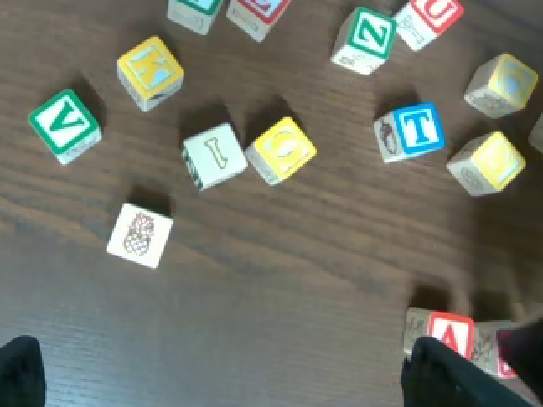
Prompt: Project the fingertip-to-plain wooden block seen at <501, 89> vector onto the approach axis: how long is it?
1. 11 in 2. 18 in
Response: 1

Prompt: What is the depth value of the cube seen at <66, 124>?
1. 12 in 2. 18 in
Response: 1

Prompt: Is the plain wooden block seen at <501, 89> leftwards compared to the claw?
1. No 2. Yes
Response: 1

